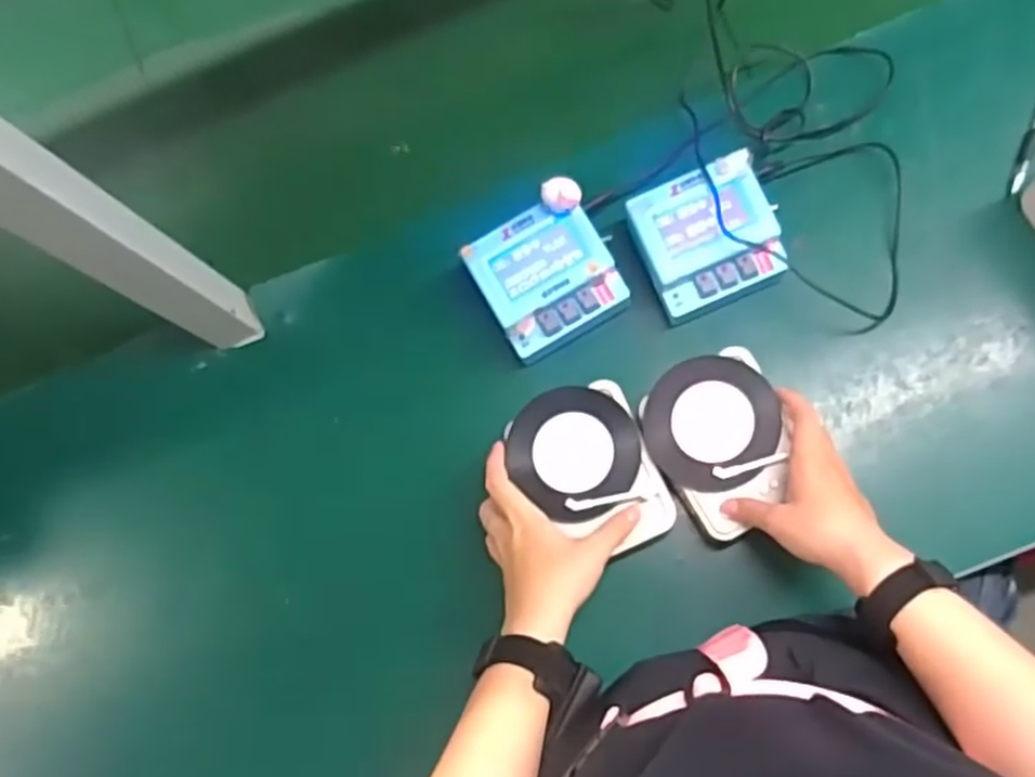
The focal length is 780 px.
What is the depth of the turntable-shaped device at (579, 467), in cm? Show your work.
Edges: (546, 391), (626, 553)
Actual size ≈ 13.5 cm
Size in the image = √((626 - 546)² + (553 - 391)²) = 181 px
Depth = focal length · actual size / size in the image = 780 · 13.5 / 181 = 58.2 cm
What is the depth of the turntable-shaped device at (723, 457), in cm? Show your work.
Edges: (680, 363), (776, 501)
Actual size ≈ 12.6 cm
Size in the image = √((776 - 680)² + (501 - 363)²) = 168 px
Depth = focal length · actual size / size in the image = 780 · 12.6 / 168 = 58.5 cm
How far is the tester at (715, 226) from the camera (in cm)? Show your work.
Edges: (644, 264), (773, 207)
Actual size ≈ 11.4 cm
Size in the image = √((773 - 644)² + (264 - 207)²) = 141 px
Depth = focal length · actual size / size in the image = 780 · 11.4 / 141 = 63.1 cm
